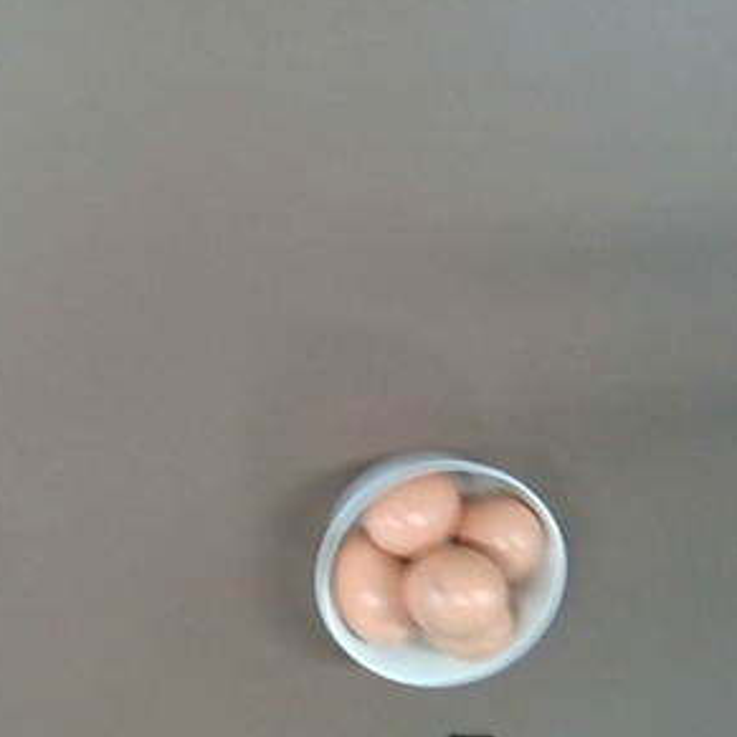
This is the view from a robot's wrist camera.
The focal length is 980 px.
Prompt: If only a small patch of counter is free, is the brown egg located at 414,515 the better one to put there rather than the bowl located at 409,662?
Options: no | yes
Response: yes

Prompt: Would recording the width of the bowl located at 409,662 in place of the width of the brown egg located at 414,515 underestimate or overestimate the true width of the brown egg located at 414,515?
Options: underestimate | overestimate
Response: overestimate

